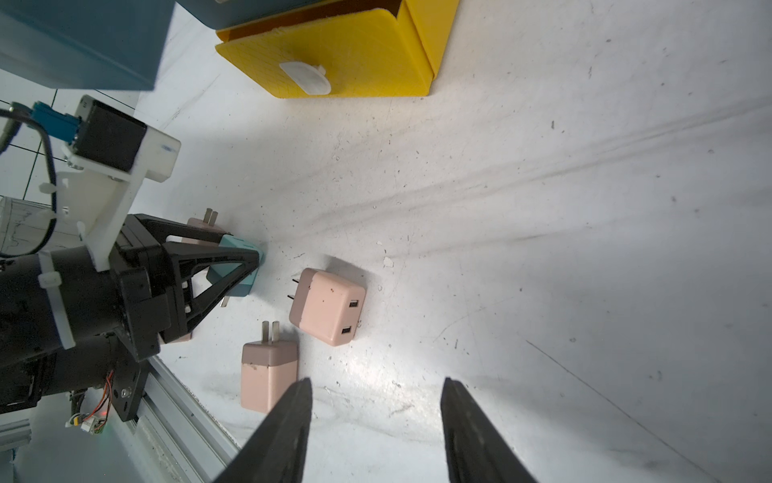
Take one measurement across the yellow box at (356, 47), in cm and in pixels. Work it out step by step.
True span ~ 18.1 cm
Endpoints: (216, 50), (445, 46)
Span in the image = sqrt((445 - 216)**2 + (50 - 46)**2) = 229 px
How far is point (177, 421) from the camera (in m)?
0.29
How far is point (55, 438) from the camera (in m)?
0.45
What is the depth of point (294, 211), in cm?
25.5
